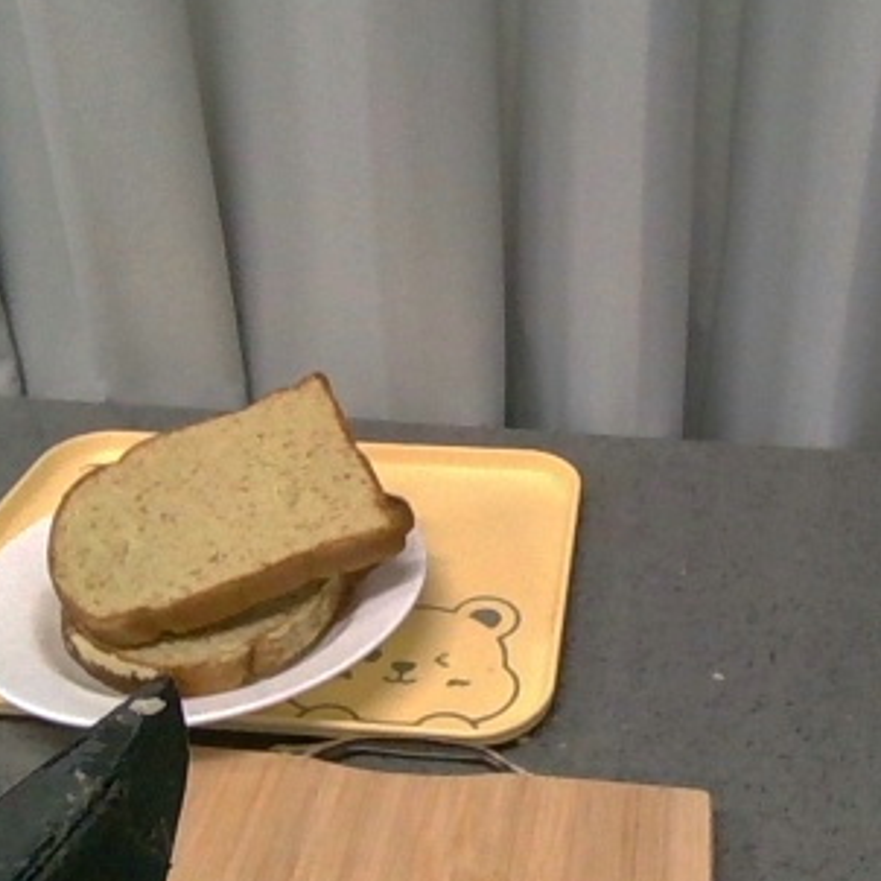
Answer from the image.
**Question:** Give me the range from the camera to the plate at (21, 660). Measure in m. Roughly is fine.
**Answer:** Close to 0.49 metres.

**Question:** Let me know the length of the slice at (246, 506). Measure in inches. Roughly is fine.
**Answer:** Roughly 5 inches at its longest.

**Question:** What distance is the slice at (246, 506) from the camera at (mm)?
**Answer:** I'd say 493 millimetres.

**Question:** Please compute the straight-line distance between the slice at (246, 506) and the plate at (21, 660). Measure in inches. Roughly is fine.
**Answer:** Best guess: 5 inches.

